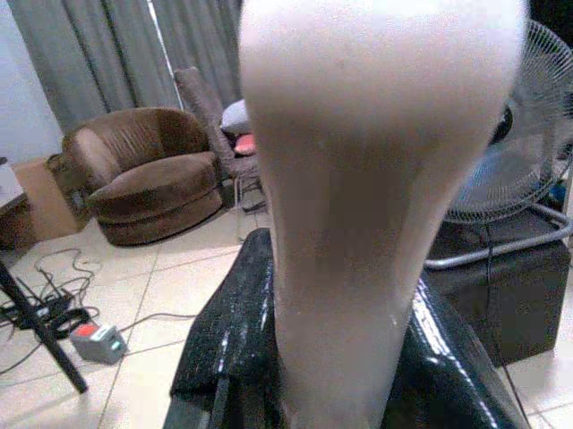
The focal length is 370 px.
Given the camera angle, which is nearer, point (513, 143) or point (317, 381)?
point (317, 381)

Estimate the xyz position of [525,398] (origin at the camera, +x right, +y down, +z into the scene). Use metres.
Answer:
(0.527, 0.412, 0.807)

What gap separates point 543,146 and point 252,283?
2.986 ft

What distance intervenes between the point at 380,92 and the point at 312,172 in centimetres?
1.6

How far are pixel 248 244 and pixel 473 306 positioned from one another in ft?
2.718

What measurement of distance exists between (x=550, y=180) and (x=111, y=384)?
1.269 meters

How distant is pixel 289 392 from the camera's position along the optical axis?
0.063 metres

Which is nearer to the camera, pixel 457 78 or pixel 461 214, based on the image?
pixel 457 78

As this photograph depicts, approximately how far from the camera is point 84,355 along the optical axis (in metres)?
1.164

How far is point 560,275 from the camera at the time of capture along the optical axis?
2.637 ft

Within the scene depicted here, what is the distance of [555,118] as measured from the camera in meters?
0.754

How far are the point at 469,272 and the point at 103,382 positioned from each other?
3.479 ft

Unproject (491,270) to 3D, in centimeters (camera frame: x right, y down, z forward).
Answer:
(43.1, 12.1, 77.5)

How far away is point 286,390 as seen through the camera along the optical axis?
0.205 ft

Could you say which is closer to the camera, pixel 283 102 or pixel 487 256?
pixel 283 102

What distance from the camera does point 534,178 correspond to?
2.588 ft

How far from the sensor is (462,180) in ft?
0.221

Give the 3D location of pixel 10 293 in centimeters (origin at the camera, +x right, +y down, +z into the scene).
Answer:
(-67.7, 19.3, 87.6)

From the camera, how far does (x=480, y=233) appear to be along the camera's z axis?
2.814 ft

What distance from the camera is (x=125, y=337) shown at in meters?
1.243
